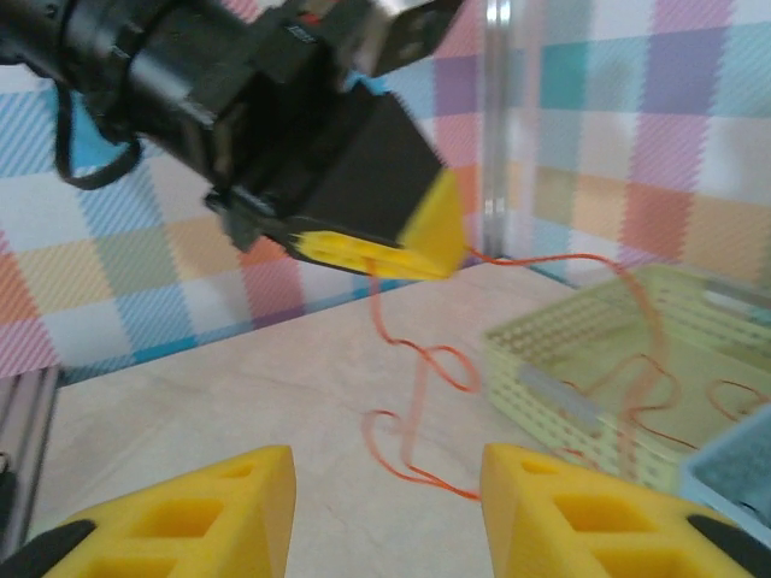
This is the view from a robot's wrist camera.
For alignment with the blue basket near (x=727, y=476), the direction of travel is right.
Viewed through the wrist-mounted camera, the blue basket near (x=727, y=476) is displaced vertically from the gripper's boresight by 190 mm down.
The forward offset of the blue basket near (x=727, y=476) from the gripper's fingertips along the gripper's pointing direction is 172 mm.
